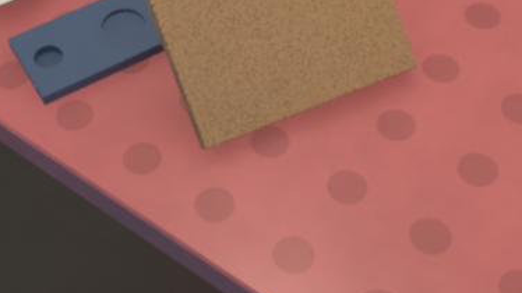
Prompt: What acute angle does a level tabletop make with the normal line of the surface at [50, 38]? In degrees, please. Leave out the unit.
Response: 89

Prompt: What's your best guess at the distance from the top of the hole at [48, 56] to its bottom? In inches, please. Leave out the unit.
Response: 0.3

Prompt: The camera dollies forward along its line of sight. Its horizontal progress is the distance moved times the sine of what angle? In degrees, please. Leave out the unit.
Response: 35

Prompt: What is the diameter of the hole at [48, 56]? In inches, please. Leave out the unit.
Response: 0.8

